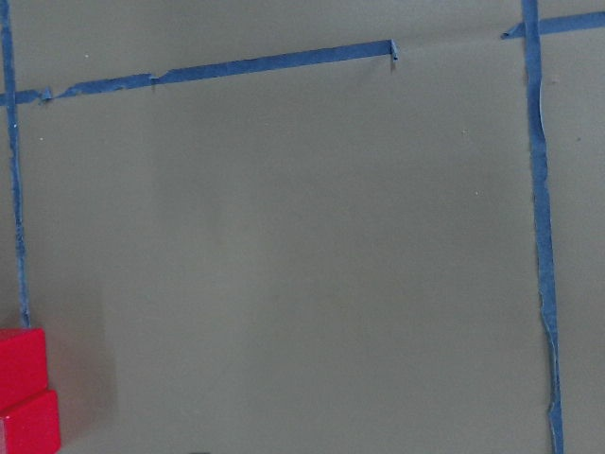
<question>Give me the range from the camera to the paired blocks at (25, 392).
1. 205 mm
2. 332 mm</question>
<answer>2</answer>
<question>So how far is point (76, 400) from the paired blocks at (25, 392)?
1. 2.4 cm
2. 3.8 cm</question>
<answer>2</answer>
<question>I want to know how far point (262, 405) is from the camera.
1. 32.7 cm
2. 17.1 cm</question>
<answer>1</answer>
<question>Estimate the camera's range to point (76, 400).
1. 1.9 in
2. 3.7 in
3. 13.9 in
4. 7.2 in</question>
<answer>3</answer>
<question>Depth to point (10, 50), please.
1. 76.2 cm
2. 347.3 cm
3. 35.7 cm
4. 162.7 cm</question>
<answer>3</answer>
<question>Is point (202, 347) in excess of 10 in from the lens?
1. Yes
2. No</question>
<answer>1</answer>
